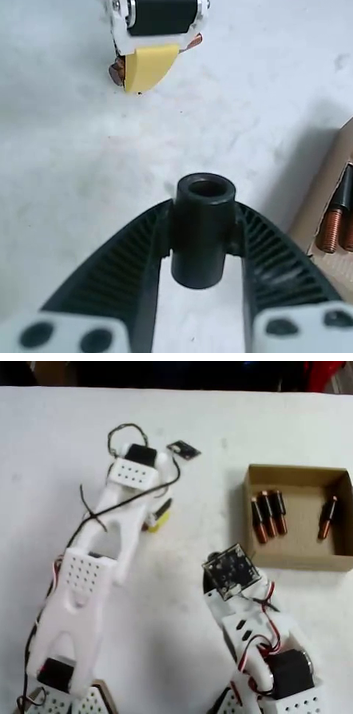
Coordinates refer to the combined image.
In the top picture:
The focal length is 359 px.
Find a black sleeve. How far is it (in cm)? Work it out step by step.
Location: (201, 227)
Edge pixels: (206, 172), (206, 287)
Size in pixels = 287 - 172 = 115 px
Actual size: about 4.2 cm
Distance from the camera = focal length * actual size / size in pixels = 359 * 4.2 / 115 = 13.1 cm
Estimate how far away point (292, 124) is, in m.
0.29
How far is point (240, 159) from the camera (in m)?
0.26
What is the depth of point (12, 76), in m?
0.24
